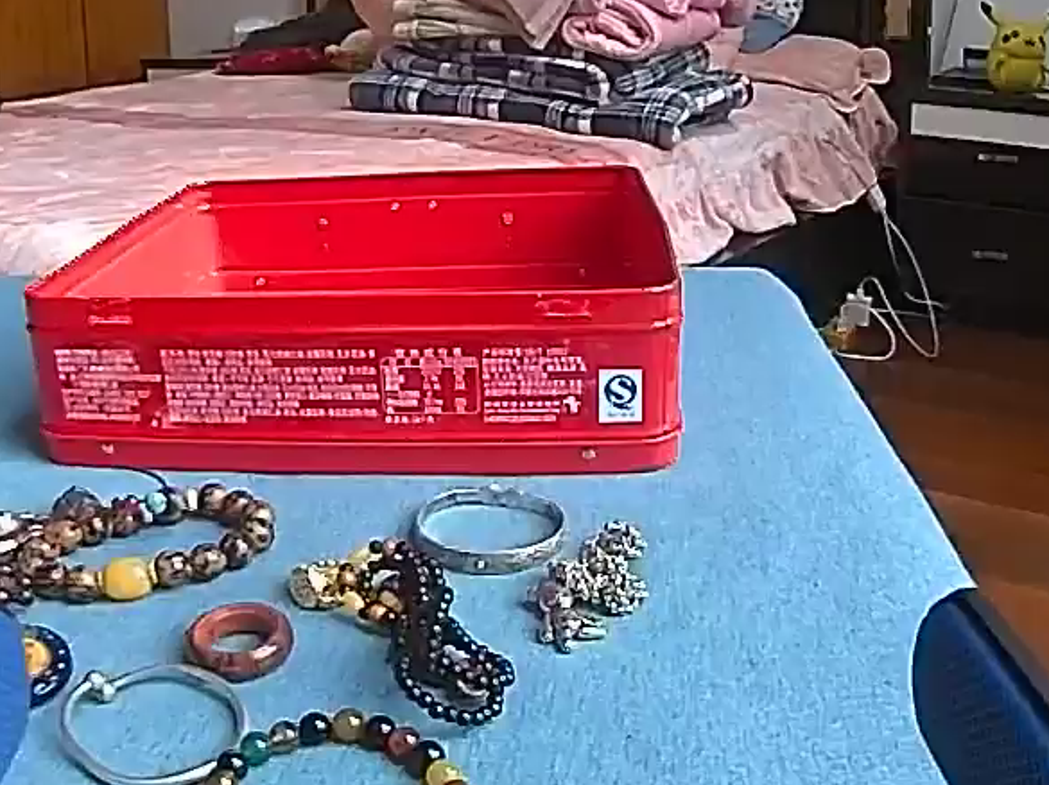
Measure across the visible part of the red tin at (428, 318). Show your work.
True size ~ 24.0 cm
Opposite edges: (27, 318), (684, 318)
Size in pixels = 684 - 27 = 657 px
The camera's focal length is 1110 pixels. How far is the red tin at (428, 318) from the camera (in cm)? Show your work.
Distance from the camera = focal length * true size / size in pixels = 1110 * 24.0 / 657 = 40.5 cm
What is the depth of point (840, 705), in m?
0.250
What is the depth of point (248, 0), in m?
3.745
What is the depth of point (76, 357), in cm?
39.4
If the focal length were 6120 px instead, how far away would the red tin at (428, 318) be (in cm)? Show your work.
Distance from the camera = focal length * true size / size in pixels = 6120 * 24.0 / 657 = 223.6 cm
